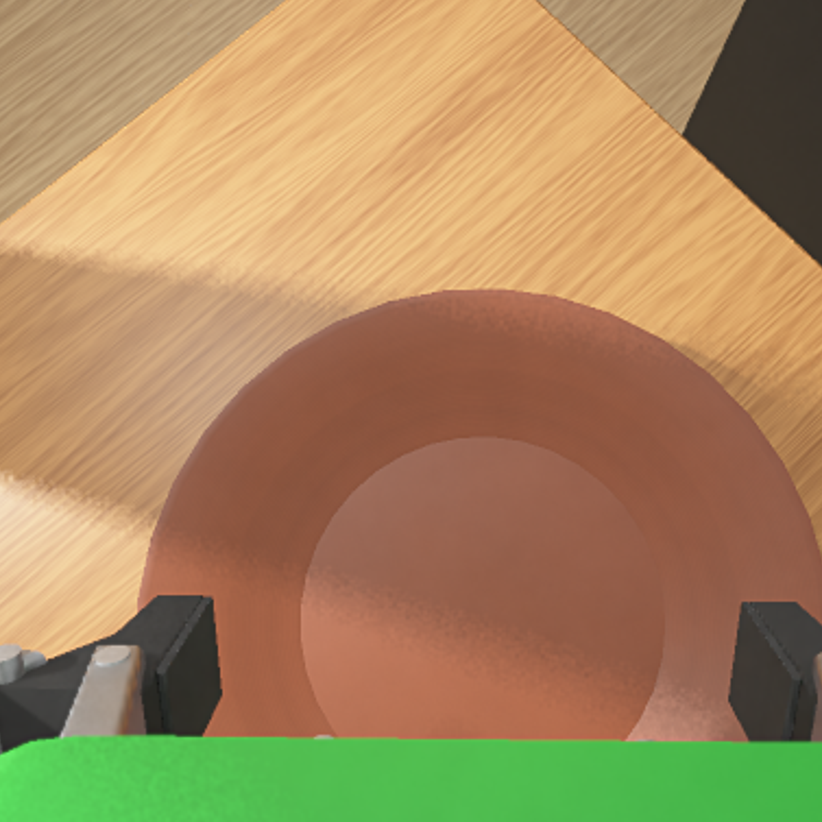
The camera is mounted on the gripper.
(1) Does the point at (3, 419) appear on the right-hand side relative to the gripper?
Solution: No.
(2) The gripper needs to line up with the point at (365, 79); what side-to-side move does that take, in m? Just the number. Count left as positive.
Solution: 0.036
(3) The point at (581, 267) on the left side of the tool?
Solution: No.
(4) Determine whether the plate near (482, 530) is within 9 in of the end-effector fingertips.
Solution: Yes.
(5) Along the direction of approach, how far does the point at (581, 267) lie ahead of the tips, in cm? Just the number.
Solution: 14.1
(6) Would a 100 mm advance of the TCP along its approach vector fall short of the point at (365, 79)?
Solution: Yes.
